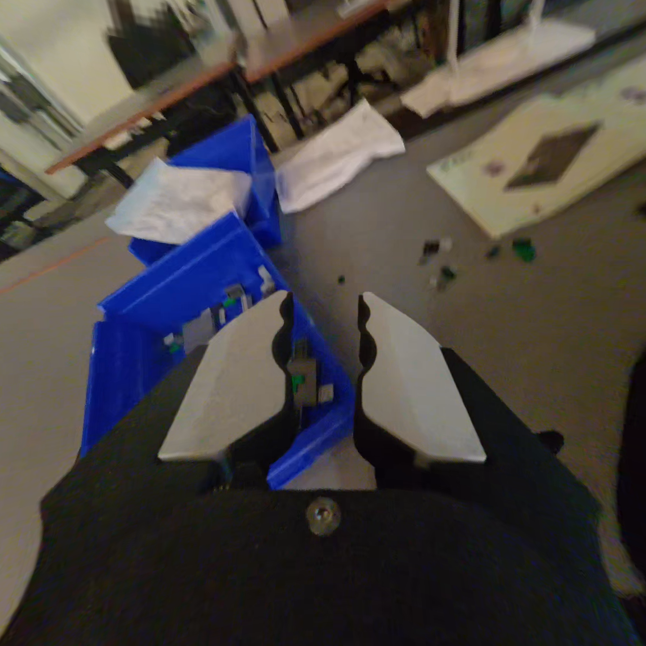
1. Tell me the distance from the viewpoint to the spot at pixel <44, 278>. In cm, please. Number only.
67.8
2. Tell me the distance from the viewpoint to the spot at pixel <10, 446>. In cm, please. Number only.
43.2
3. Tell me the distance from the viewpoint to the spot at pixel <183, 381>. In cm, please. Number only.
8.1
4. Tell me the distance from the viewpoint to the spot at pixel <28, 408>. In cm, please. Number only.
45.9
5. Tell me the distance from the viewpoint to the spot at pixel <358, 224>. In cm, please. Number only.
41.9
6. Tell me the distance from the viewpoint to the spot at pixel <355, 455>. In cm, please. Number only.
25.8
